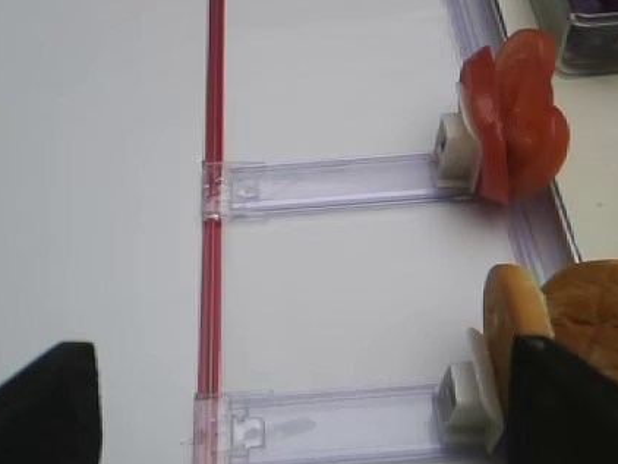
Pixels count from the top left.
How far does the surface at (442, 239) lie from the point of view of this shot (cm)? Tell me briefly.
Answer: 39.3 centimetres or so.
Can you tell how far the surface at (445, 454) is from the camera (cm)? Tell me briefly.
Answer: Roughly 32.9 centimetres.
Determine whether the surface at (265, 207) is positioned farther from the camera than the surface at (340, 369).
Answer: yes
